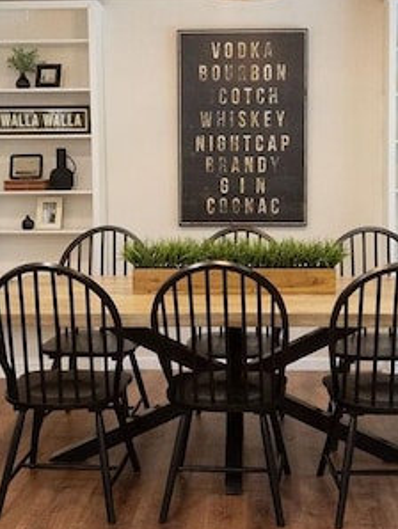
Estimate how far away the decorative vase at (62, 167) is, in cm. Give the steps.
Opposite edges: (65, 148), (59, 190)
Actual size ≈ 27.3 cm
Apparent size = √((65 − 59)² + (190 − 148)²) = 42 px
Focal length ≈ 840 px
Depth = focal length × actual size / apparent size = 840 × 27.3 / 42 = 546.0 cm
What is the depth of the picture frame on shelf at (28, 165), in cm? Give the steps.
Opposite edges: (8, 166), (43, 166)
Actual size ≈ 22.8 cm
Apparent size = 43 − 8 = 35 px
Depth = focal length × actual size / apparent size = 840 × 22.8 / 35 = 547.2 cm
